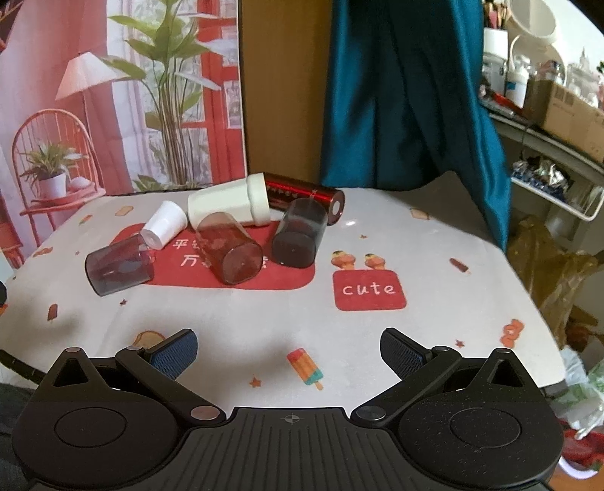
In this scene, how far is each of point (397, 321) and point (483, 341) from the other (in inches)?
4.67

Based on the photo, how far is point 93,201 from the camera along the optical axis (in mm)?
631

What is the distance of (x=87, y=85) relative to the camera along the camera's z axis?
0.55 meters

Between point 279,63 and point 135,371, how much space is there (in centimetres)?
69.5

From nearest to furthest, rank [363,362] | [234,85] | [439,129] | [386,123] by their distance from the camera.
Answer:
[363,362], [439,129], [386,123], [234,85]

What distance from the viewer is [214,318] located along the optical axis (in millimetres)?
327

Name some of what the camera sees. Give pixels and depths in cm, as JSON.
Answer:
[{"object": "printed tablecloth", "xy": [433, 264], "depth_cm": 39.2}, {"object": "smoky grey cup", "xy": [300, 238], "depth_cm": 36.7}, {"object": "amber cup", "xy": [229, 247], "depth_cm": 34.0}, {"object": "blue curtain", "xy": [408, 94], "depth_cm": 41.2}]

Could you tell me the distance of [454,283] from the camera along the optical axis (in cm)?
35.7

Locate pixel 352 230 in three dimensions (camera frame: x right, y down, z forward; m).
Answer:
(0.109, -0.056, 0.469)

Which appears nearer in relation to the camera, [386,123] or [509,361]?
[509,361]

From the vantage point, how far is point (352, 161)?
582 mm

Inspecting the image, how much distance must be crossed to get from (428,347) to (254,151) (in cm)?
69.0

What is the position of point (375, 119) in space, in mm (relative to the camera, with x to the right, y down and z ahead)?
(174, -287, 491)

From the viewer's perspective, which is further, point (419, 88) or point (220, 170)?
point (220, 170)

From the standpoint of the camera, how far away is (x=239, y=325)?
31.8 cm

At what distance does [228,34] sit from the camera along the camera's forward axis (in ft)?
1.85

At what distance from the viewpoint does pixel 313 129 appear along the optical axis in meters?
0.59

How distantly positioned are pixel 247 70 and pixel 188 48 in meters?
0.19
